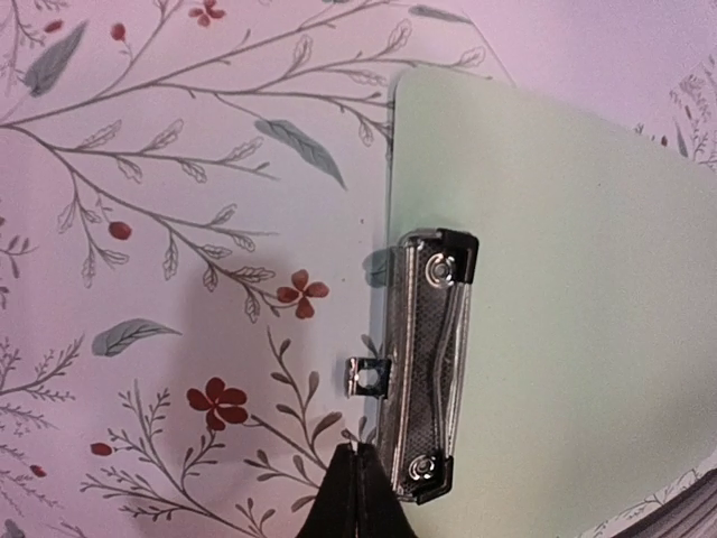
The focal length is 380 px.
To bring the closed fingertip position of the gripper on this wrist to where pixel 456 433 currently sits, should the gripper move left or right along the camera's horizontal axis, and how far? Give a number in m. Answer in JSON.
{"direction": "right", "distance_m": 0.037}

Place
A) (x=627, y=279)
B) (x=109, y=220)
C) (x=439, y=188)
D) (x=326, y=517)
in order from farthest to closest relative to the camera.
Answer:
(x=627, y=279) → (x=439, y=188) → (x=109, y=220) → (x=326, y=517)

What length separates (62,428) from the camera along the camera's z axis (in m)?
0.100

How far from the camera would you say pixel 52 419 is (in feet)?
0.325

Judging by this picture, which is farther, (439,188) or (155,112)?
(439,188)

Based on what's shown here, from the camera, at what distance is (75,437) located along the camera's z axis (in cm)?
10.1

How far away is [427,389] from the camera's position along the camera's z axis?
0.119 metres

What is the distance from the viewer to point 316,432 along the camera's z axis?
0.121 metres

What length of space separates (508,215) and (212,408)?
12.4 centimetres

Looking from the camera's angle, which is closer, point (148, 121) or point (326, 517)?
point (326, 517)

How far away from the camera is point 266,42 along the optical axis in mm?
111

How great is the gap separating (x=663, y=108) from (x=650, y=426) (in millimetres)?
185

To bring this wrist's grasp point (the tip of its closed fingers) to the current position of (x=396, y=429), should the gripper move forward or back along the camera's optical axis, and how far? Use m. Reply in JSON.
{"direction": "forward", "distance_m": 0.026}

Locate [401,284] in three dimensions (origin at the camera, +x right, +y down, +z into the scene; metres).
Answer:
(0.014, 0.007, 0.117)

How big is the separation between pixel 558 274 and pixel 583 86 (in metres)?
0.088

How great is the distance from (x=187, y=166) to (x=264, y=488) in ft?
0.368

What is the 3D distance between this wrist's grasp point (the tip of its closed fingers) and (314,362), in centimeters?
3.7

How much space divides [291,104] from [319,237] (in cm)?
4.4

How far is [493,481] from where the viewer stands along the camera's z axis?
0.138 meters

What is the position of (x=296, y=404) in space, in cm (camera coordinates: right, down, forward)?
(-2.0, 4.6, 11.9)

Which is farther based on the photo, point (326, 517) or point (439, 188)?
point (439, 188)

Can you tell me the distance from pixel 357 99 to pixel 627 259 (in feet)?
0.467

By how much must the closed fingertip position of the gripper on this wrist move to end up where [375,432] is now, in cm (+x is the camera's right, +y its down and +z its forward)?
(0.7, 0.6, 3.2)

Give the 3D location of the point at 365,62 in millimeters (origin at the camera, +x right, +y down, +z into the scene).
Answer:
(3, -69, 119)

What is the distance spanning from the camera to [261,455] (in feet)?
0.383

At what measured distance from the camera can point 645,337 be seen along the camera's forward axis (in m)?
0.156

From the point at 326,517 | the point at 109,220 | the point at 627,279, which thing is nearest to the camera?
the point at 326,517
